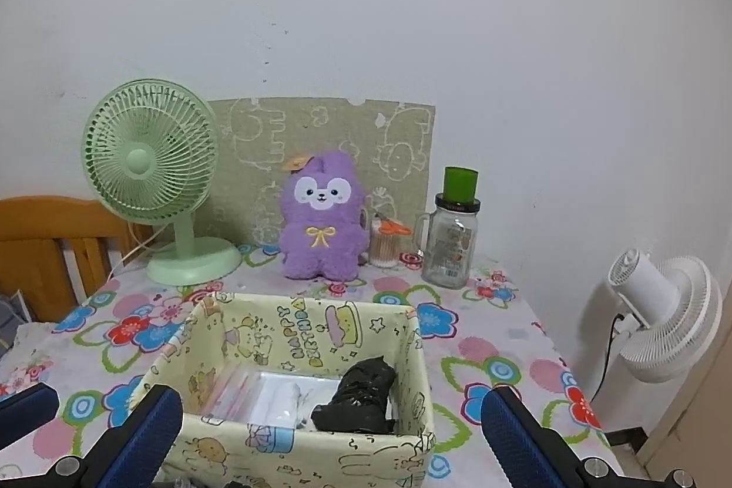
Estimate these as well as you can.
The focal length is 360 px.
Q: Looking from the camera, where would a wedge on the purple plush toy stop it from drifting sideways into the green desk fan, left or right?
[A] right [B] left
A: B
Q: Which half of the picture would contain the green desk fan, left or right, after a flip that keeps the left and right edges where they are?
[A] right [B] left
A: B
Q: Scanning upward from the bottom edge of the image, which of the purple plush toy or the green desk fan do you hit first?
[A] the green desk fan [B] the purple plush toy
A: B
